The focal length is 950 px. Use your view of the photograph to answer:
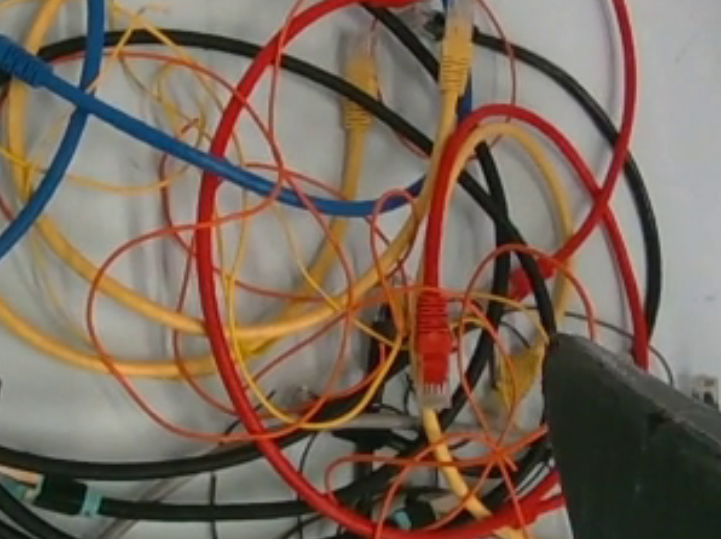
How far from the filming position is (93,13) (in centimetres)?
32.6

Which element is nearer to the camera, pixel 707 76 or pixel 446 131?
pixel 446 131

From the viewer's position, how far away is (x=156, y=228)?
35.5 cm

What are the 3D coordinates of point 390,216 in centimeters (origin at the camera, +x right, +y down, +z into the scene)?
(1.2, -2.3, 41.6)

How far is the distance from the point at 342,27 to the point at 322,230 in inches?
3.64

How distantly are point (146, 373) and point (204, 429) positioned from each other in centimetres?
3.3

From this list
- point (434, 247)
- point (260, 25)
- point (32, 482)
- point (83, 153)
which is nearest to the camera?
point (32, 482)

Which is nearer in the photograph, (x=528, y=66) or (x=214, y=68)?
(x=214, y=68)

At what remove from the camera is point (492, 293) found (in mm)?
429

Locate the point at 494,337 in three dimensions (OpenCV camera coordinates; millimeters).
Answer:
(56, 29, 410)

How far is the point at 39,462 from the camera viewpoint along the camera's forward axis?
0.301 meters

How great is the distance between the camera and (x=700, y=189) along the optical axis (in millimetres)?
542

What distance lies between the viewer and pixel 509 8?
0.476 m

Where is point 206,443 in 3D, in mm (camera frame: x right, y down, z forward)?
(-58, 66, 355)

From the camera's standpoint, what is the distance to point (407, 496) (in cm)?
39.2

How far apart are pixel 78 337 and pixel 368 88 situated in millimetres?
165

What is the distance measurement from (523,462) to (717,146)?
0.245m

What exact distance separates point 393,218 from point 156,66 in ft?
0.402

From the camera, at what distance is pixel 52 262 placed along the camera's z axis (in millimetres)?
330

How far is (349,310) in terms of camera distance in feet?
1.172

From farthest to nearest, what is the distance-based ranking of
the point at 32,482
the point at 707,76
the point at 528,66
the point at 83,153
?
the point at 707,76
the point at 528,66
the point at 83,153
the point at 32,482

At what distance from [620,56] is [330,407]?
0.273 meters
